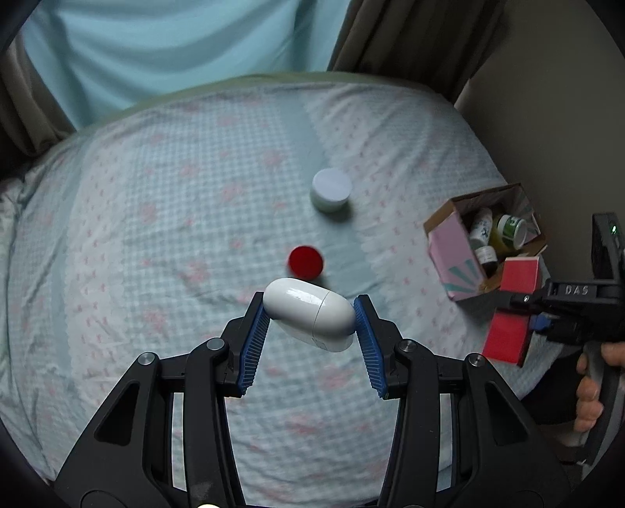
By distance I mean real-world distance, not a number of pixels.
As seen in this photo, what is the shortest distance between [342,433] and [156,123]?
0.74 m

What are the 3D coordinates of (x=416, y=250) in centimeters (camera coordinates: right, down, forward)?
(19.2, 2.0, 42.3)

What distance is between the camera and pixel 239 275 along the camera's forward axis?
35.7cm

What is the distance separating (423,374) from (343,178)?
0.39 metres

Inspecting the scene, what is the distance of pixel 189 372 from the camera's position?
56 millimetres

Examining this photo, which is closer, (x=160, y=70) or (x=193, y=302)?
(x=193, y=302)

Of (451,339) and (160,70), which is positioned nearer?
(451,339)

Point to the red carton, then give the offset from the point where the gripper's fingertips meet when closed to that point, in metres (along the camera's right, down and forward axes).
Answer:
(507,338), offset (0.186, 0.059, 0.029)

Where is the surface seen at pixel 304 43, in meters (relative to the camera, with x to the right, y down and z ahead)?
(-0.036, -0.749, 0.699)

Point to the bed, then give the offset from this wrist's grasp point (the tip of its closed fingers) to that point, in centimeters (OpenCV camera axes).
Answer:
[156,235], offset (-27.2, -4.3, 22.6)

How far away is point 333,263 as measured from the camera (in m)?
0.39

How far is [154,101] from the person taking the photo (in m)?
0.49

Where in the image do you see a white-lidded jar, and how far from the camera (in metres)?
(331,190), 0.400 metres

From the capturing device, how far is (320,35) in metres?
0.67

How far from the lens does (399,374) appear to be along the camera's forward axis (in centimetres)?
6.2

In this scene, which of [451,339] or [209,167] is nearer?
[451,339]

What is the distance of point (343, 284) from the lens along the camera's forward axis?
1.243ft

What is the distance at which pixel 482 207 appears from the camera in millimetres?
453

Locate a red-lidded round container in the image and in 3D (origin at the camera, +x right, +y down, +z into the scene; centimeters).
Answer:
(306, 262), at (-1.1, 3.3, 34.7)

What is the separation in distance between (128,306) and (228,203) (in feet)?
0.84

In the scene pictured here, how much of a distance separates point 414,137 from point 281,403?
0.65 metres

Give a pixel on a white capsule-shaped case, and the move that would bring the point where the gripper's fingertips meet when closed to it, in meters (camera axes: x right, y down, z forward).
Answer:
[311, 315], offset (-0.001, -0.003, -0.034)
